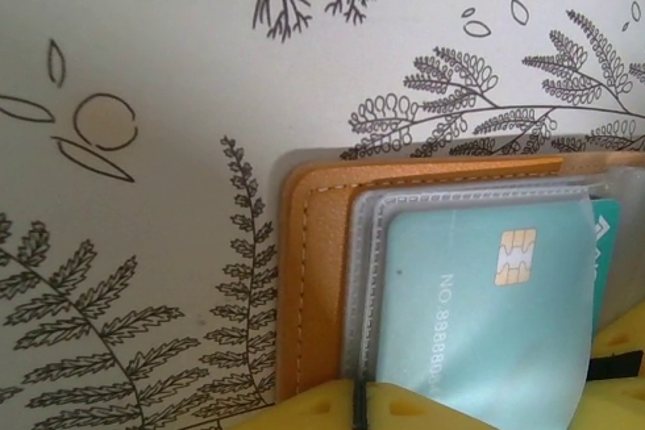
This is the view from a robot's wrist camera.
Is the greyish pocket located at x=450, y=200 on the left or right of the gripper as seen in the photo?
Right
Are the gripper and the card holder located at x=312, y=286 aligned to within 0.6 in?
Nope
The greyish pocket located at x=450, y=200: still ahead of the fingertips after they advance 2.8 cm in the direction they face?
Nope
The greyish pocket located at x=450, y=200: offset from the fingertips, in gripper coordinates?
0.6 in to the right, then 1.4 in up, then 0.5 in forward
